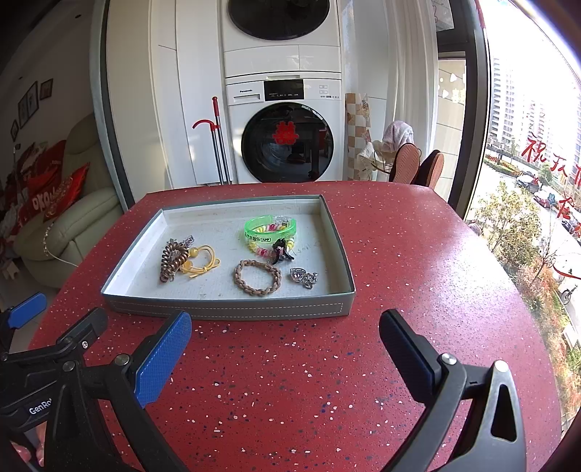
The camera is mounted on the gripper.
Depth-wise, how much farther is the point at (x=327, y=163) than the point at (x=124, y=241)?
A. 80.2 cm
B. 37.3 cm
A.
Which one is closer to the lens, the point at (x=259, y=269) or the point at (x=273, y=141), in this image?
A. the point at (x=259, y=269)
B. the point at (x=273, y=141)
A.
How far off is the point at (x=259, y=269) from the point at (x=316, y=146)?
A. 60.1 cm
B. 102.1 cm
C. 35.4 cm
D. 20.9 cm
B.
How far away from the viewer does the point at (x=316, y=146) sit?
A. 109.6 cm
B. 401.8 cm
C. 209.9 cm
A.
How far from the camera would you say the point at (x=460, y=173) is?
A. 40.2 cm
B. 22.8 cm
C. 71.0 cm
C.
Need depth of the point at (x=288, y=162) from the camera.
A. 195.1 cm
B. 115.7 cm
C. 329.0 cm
B.
